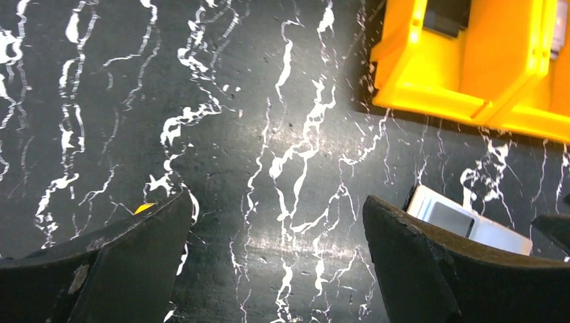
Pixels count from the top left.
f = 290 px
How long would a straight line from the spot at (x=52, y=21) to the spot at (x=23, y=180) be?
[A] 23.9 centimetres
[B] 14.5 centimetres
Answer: [B]
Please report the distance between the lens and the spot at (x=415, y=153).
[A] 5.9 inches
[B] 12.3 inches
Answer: [B]
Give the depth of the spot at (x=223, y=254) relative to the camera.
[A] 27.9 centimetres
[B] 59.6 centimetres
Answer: [A]
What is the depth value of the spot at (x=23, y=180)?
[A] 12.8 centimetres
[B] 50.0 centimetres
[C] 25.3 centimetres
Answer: [C]
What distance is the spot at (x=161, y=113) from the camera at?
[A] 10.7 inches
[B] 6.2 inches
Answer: [A]
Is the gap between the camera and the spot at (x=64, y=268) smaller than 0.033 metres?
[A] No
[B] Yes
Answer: [A]
